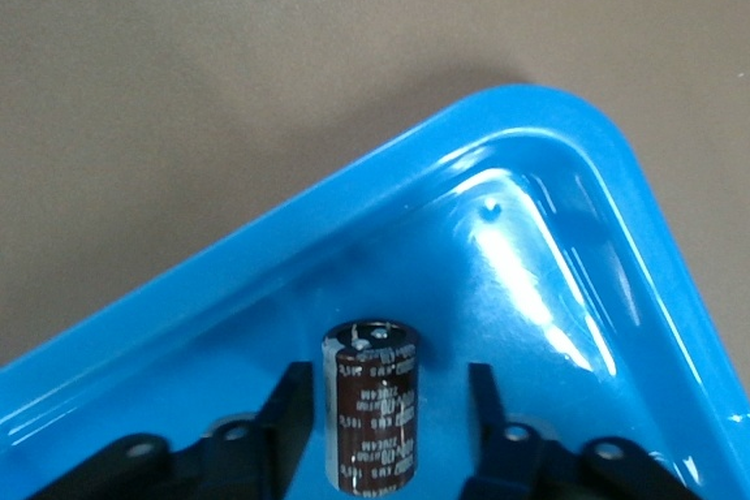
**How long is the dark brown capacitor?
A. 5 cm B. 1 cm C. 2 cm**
A

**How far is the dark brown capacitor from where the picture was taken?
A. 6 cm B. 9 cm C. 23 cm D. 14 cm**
D

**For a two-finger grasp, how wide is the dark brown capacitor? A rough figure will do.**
3 cm.

